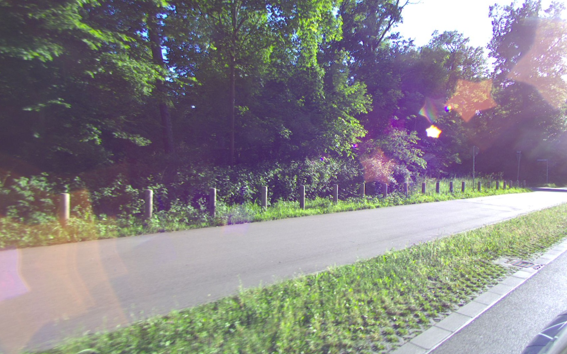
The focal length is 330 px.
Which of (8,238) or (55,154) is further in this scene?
(55,154)

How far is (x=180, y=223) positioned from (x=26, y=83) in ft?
15.0

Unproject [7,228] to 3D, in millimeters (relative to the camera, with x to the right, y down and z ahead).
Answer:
(-5089, 916, 6136)

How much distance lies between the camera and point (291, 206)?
10223 millimetres

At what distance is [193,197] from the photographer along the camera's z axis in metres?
9.45

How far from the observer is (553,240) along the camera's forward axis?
24.0 ft

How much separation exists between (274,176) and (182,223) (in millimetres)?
4334

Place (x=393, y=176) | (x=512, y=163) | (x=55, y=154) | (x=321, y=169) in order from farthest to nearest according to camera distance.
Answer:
(x=512, y=163), (x=393, y=176), (x=321, y=169), (x=55, y=154)

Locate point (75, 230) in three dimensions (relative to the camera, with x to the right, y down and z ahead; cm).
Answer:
(-410, 101, 657)

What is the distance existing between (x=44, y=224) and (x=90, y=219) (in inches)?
39.3

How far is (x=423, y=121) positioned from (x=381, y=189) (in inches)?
462

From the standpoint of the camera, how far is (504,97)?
4270 centimetres

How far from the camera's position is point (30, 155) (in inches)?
315

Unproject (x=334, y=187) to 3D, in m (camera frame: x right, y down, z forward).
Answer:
(1.83, 0.38, 11.84)

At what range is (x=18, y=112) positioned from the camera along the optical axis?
26.6 ft

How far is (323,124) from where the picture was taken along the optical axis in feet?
45.9

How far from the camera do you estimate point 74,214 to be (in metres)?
7.25

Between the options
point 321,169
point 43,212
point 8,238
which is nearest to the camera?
point 8,238

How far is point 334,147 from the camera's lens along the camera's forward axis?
46.8 feet

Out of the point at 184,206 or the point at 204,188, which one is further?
the point at 204,188

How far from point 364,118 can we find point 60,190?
1777 centimetres

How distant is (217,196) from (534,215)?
10.2m
